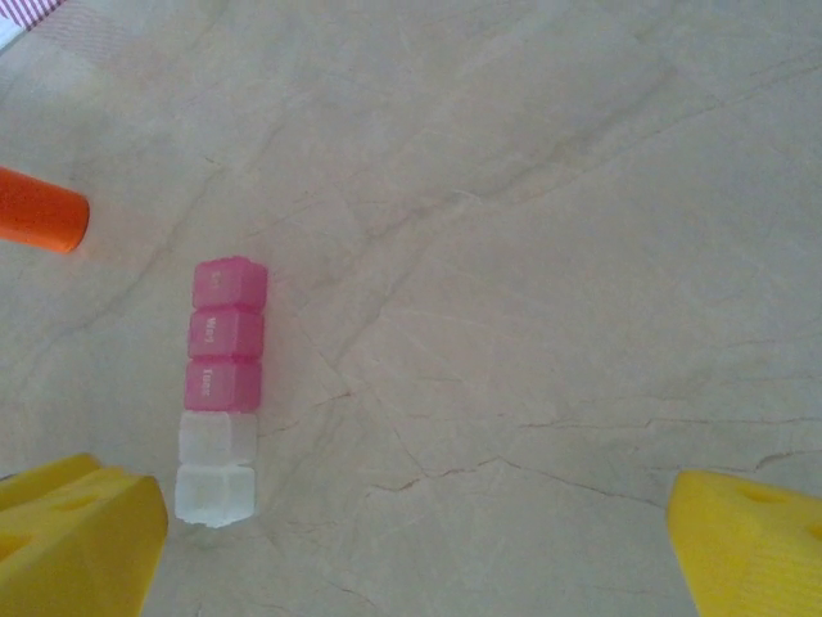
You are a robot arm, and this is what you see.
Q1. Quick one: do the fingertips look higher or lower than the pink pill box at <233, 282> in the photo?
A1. lower

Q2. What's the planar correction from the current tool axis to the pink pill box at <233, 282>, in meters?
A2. 0.097 left, then 0.037 down

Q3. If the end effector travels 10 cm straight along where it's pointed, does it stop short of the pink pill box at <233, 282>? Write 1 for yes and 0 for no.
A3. 1

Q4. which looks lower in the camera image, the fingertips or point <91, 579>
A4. point <91, 579>

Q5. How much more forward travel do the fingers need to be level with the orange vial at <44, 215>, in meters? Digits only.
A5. 0.312

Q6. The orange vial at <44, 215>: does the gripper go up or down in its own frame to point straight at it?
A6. down

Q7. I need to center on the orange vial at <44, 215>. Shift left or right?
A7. left

